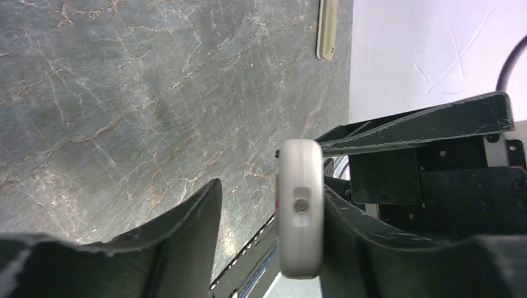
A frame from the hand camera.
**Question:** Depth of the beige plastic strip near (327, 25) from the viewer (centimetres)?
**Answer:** about 46.4 cm

